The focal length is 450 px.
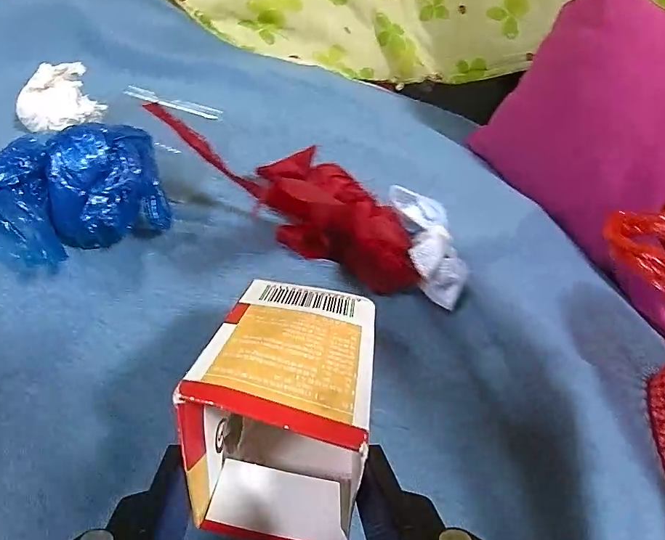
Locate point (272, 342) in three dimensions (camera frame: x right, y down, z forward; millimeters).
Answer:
(-15, 18, 110)

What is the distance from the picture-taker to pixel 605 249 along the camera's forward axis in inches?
18.05

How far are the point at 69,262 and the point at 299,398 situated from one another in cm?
16.5

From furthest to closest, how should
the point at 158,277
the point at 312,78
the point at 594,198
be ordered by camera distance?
the point at 312,78
the point at 594,198
the point at 158,277

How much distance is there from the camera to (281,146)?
36.1 centimetres

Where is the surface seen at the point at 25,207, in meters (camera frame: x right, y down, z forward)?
(-0.140, -0.035, 0.172)

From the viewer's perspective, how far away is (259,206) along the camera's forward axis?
283 mm

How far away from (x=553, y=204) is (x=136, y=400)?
0.51m

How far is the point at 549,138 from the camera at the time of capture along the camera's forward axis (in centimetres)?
48.7

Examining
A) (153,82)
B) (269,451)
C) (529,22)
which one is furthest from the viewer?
(529,22)

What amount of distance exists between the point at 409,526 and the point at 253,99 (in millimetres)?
429

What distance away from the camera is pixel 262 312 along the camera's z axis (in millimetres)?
127

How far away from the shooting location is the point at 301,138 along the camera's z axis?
0.39 metres

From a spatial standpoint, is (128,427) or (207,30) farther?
(207,30)

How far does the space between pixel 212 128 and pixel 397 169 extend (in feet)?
0.55

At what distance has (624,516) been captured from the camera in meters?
0.21

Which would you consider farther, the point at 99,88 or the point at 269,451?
the point at 99,88

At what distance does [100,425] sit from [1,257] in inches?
4.36

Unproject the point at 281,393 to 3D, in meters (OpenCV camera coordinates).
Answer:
(-0.010, 0.026, 0.091)

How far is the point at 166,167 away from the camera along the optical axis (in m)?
0.29

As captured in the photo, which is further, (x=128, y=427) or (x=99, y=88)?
(x=99, y=88)

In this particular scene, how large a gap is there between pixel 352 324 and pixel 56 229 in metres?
0.16

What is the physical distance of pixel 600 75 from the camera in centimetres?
42.5
